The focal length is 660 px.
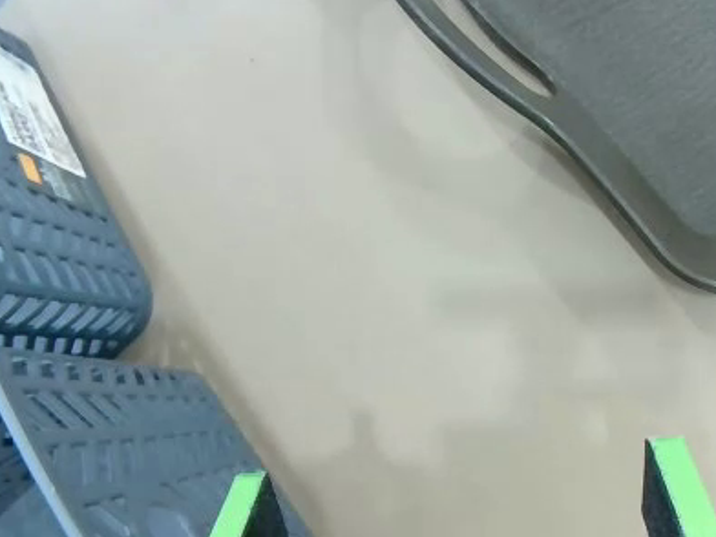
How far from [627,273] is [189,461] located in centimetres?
16.9

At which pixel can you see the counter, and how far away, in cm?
(411, 335), 25.0 cm

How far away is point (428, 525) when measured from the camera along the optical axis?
0.239 meters

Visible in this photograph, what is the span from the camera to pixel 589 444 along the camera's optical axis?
0.739ft

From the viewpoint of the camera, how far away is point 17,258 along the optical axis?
200 mm

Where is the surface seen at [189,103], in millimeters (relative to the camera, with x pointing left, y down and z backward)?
(78, -76, -292)

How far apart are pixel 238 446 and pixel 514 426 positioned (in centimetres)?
10.8

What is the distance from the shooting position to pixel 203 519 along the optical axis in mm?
194

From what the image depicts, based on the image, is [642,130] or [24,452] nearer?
[24,452]

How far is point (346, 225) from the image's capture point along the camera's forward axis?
0.861ft

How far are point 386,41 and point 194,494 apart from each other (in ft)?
0.626

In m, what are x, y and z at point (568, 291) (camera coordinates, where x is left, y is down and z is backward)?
(-0.077, 0.008, -0.234)

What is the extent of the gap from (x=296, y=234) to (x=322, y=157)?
33 mm

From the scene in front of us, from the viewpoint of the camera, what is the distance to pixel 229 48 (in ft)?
0.950

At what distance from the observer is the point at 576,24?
241 millimetres

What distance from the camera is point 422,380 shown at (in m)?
0.246

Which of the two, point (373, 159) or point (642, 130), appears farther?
point (373, 159)

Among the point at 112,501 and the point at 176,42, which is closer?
the point at 112,501
